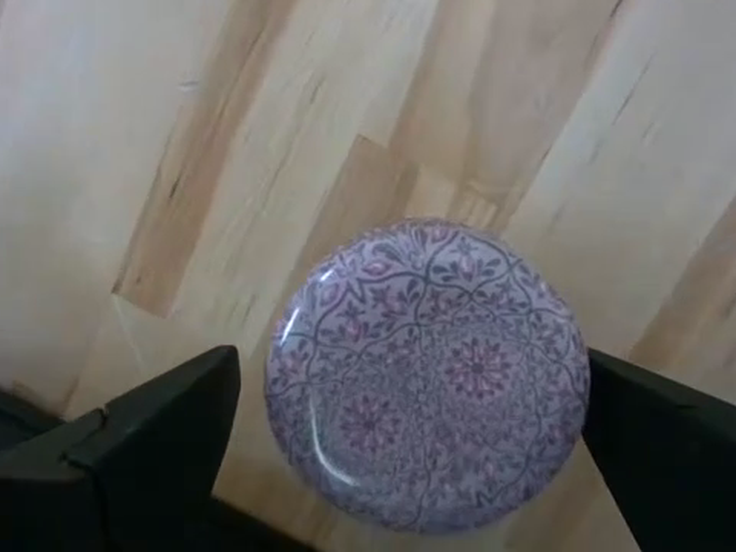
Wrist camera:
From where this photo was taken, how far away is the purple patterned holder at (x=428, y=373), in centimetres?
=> Estimated at 9.0 centimetres.
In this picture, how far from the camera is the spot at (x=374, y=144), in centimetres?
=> That's 12.4 centimetres.
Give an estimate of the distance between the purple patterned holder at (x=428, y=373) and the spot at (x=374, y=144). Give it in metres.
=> Best guess: 0.061 metres.
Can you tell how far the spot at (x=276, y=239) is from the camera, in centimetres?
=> It's roughly 13.0 centimetres from the lens.
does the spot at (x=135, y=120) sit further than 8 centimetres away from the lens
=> Yes.
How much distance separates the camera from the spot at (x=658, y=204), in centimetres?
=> Somewhere near 12.3 centimetres.
